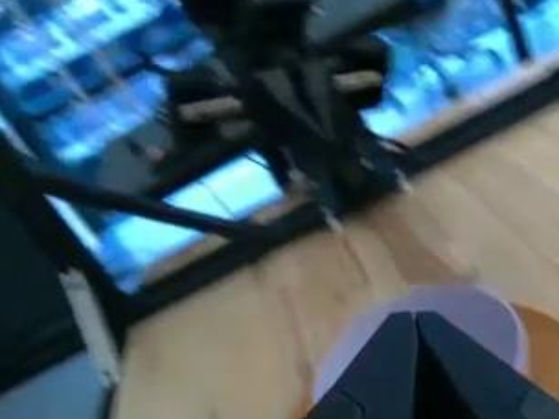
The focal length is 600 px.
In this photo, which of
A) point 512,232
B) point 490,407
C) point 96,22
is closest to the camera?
point 490,407

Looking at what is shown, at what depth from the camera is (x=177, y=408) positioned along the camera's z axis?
0.621 m

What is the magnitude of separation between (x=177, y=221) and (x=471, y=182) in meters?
0.383

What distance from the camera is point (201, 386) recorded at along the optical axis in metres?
0.633

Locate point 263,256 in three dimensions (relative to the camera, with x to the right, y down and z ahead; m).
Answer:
(-0.018, 0.065, 0.821)

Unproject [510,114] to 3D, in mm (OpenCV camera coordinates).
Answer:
(326, -134, 809)

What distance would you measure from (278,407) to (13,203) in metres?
0.415

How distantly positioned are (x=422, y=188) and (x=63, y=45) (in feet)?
10.091

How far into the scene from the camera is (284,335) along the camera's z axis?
25.05 inches

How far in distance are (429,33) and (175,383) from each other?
2884 millimetres

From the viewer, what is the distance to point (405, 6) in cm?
116.8

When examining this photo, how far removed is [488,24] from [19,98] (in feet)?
8.451

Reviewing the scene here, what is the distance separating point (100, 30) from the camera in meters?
3.406

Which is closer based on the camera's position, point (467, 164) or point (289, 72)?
point (289, 72)

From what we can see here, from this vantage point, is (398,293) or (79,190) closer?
(398,293)

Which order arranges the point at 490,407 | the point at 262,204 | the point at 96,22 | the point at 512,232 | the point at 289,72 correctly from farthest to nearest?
1. the point at 96,22
2. the point at 262,204
3. the point at 512,232
4. the point at 289,72
5. the point at 490,407

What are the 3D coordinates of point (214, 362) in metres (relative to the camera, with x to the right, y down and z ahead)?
(-0.068, 0.168, 0.658)

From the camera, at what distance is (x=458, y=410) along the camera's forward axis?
0.071 m

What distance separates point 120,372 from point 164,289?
0.137 metres

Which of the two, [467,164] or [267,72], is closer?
[267,72]

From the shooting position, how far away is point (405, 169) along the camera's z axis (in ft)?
2.658

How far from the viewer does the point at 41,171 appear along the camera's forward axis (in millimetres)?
750

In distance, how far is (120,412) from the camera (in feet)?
2.190
